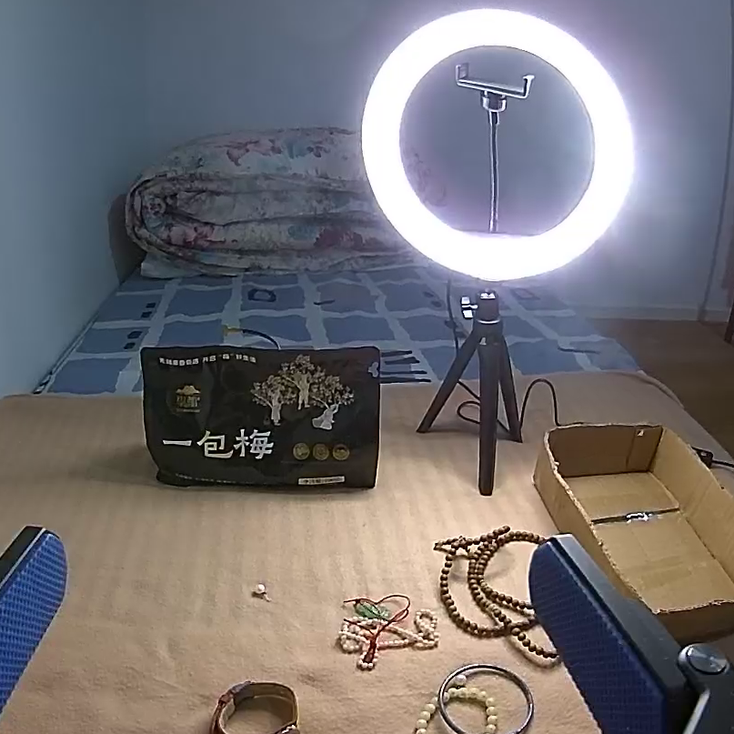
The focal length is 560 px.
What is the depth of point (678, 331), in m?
1.79
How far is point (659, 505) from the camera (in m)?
0.49
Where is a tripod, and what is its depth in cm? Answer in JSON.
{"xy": [487, 338], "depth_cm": 54.9}
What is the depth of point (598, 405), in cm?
70.0
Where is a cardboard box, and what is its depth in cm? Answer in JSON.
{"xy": [629, 490], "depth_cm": 51.9}
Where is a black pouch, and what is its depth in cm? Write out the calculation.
Position in the image: (230, 416)
Opposite edges: (144, 414), (378, 417)
Span in the image = sqrt((378 - 144)^2 + (417 - 414)^2) = 234 px
True span: about 23.4 cm
Distance = focal length * true span / span in the image = 560 * 23.4 / 234 = 56.0 cm
